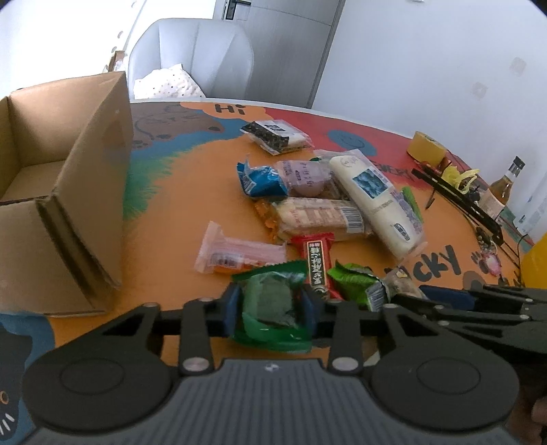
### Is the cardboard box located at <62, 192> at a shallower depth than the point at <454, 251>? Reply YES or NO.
YES

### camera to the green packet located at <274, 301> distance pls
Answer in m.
0.135

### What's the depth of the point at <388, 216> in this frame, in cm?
20.5

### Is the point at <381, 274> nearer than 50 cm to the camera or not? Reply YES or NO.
YES

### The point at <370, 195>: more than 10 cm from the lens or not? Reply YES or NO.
YES

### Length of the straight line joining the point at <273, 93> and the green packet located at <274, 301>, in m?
2.039

